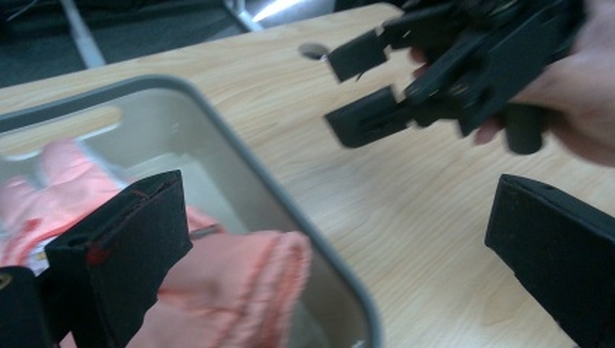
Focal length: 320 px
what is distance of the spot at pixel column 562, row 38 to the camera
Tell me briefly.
Maybe 5.6 inches.
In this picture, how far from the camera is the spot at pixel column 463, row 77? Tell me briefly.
That's 5.7 inches.
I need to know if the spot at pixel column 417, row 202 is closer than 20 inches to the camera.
Yes
